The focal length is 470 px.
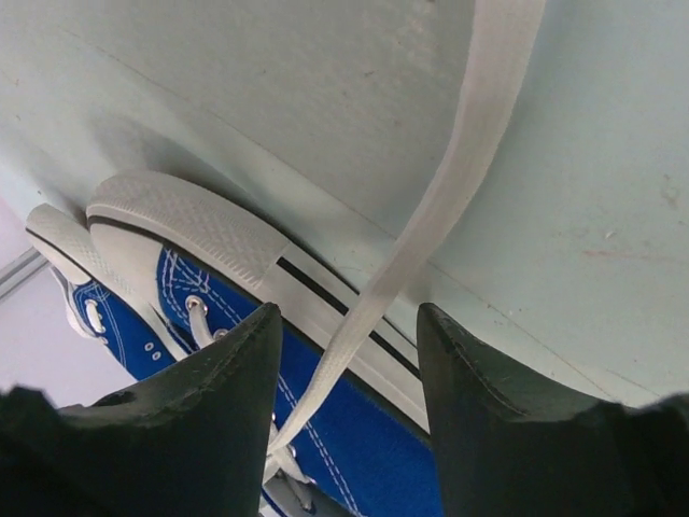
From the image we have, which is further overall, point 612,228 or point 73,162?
point 73,162

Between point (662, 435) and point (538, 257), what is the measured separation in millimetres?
75

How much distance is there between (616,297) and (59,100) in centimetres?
25.1

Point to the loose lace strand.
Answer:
(449, 183)

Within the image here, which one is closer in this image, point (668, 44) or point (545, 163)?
point (668, 44)

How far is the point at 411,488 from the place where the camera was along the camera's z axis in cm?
16.4

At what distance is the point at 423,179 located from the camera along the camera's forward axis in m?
0.111

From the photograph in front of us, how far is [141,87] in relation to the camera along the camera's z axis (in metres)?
0.165

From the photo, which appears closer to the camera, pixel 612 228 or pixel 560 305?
pixel 612 228

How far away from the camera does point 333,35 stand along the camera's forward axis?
0.097 metres

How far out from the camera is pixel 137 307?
41.0 cm

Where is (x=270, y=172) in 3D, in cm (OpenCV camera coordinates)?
(-2.4, -2.8, 15.2)

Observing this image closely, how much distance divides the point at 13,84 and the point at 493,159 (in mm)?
275

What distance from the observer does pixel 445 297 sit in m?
0.141

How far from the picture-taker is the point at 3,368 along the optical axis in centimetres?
72.7

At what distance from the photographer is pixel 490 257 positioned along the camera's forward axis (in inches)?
4.55

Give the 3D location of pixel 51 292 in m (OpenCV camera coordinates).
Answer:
(-0.498, 0.058, 0.786)

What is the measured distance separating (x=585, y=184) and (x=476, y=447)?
51 mm
